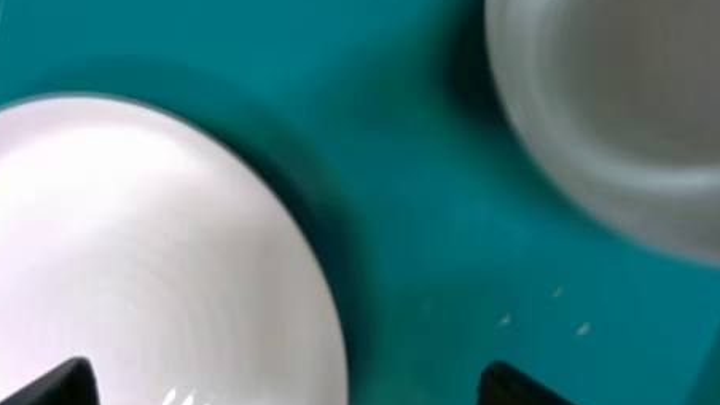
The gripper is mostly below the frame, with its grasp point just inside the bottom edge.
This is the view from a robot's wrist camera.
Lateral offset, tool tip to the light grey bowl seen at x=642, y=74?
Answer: 10.9 centimeters to the right
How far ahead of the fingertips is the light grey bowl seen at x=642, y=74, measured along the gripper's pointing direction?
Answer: ~8.8 centimeters
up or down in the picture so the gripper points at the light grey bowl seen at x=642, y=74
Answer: Up
